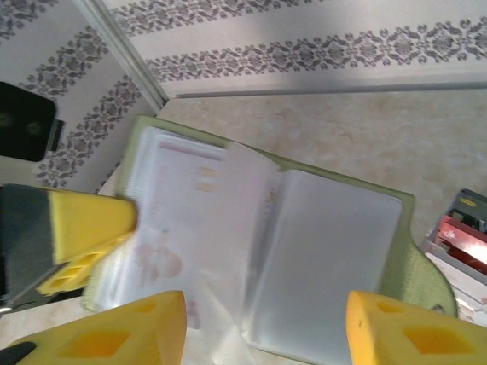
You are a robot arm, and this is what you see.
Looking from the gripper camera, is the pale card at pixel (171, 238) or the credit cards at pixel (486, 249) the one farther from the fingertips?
the credit cards
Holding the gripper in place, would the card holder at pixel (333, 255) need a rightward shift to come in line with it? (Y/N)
N
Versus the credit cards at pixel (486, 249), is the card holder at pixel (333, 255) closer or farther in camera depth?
closer
